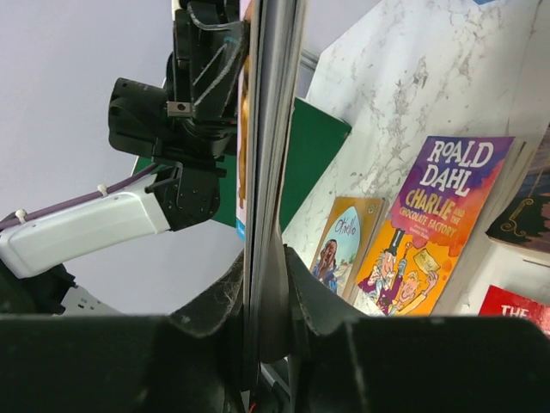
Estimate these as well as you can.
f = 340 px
the spot at pixel [263, 381] camera range: 54 centimetres
the spot at pixel [132, 114] camera range: 32 centimetres
the spot at pixel [449, 175] camera range: 33 centimetres
